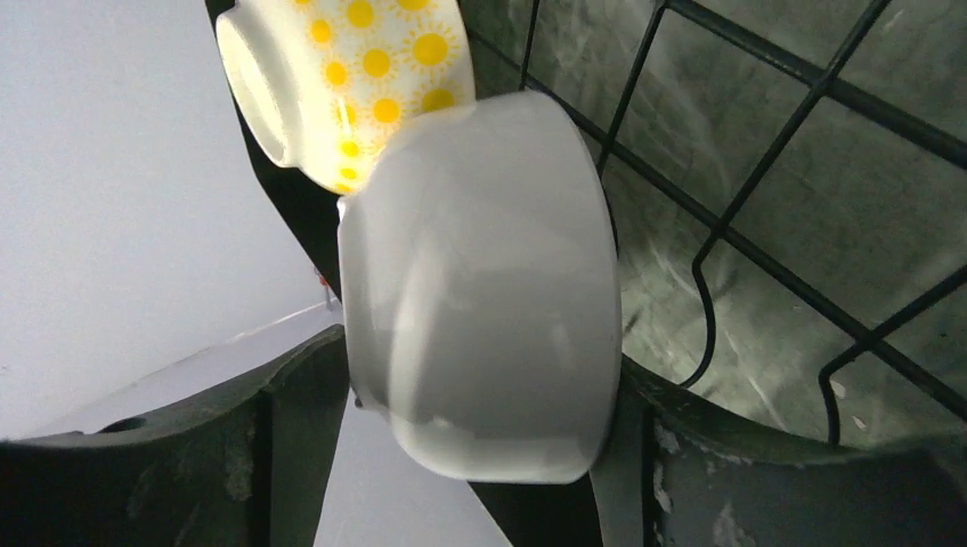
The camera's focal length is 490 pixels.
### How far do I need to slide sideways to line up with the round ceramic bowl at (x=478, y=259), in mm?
5 millimeters right

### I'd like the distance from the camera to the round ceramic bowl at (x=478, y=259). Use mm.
95 millimeters

